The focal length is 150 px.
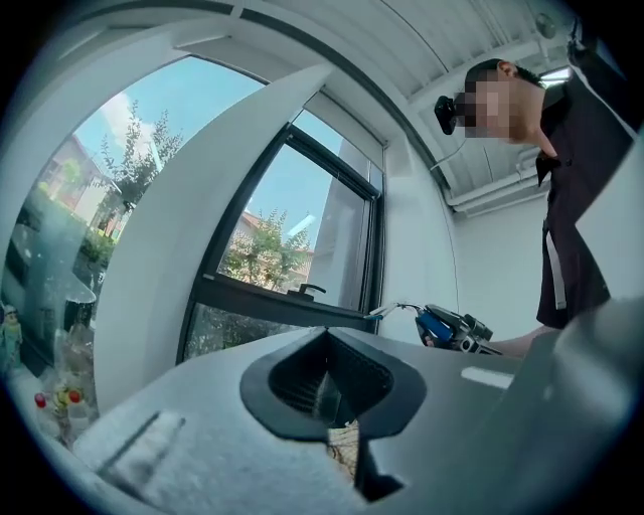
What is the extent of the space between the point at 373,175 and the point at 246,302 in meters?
1.144

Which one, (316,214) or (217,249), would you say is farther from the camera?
(316,214)

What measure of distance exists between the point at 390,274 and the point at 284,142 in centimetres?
82.2

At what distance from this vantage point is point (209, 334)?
42.0cm

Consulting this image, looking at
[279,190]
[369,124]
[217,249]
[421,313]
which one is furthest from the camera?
[369,124]

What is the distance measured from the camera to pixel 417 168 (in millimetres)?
929

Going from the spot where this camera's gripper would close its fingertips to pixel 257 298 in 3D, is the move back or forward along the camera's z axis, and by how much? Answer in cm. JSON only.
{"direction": "forward", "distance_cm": 33.2}

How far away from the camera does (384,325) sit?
65.1 centimetres

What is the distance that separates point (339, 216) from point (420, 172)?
0.760 meters

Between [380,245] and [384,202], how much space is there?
0.322 meters

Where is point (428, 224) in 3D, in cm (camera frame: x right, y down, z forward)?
(57.9, -16.7, 75.0)

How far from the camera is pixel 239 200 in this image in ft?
1.473

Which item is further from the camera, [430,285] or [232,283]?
[430,285]

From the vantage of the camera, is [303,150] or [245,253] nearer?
[245,253]

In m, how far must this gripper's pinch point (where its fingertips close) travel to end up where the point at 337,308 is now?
0.534

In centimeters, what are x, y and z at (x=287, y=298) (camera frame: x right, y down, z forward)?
(-12.5, 14.7, 49.2)

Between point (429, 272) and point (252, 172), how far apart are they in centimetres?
84.2

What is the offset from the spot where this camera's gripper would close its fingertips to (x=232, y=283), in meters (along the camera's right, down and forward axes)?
(-0.276, 0.031, 0.294)

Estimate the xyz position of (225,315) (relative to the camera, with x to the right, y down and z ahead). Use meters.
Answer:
(-0.345, 0.213, 0.458)

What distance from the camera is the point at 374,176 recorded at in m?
1.036

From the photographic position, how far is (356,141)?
0.871 m

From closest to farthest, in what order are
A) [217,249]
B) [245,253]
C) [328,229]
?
1. [217,249]
2. [245,253]
3. [328,229]

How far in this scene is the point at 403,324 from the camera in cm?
60.3

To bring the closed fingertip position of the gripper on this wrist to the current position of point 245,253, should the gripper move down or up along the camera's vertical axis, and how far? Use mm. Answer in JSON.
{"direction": "up", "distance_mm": 56}

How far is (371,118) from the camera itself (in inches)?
38.31

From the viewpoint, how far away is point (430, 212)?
0.841m

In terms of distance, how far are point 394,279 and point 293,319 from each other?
0.501m
